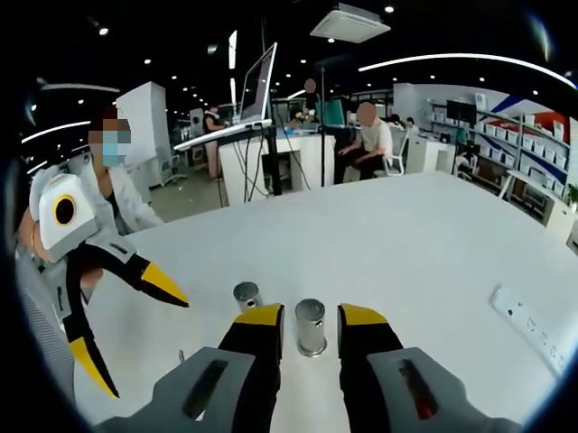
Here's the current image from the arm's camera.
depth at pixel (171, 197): 2.83 metres
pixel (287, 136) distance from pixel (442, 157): 2.90 metres
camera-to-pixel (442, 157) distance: 2.72 metres
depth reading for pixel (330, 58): 1.30 metres
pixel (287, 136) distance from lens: 1.89 metres
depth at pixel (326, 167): 2.02 metres
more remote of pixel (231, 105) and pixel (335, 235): pixel (231, 105)
